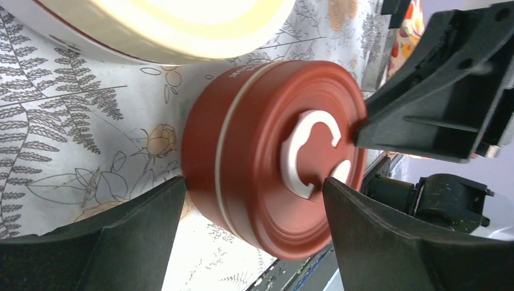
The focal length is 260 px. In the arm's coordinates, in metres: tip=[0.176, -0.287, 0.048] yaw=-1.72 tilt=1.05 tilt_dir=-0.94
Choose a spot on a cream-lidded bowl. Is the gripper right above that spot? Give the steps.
Cream-lidded bowl: pixel (136, 31)
Where the gripper would land: (254, 181)
Error right in the image ~ -0.074 m
Error up in the image ~ 0.065 m
Image right, in the arm's axes = (cos(yaw), sin(yaw)) = (cos(-1.72), sin(-1.72)) = (-0.149, -0.989)
Image up, in the arm's axes = (-sin(yaw), cos(yaw)) = (0.989, -0.149)
Move = error right * image right + error up * image up = -0.074 * (-0.149, -0.989) + 0.065 * (0.989, -0.149) = (0.075, 0.064) m
Target = tip + move = (0.176, -0.287) + (0.075, 0.064) = (0.251, -0.223) m
Length of the move = sqrt(0.075**2 + 0.064**2) = 0.099 m
Lined up (within 0.02 m)? 0.099 >= 0.02, so no
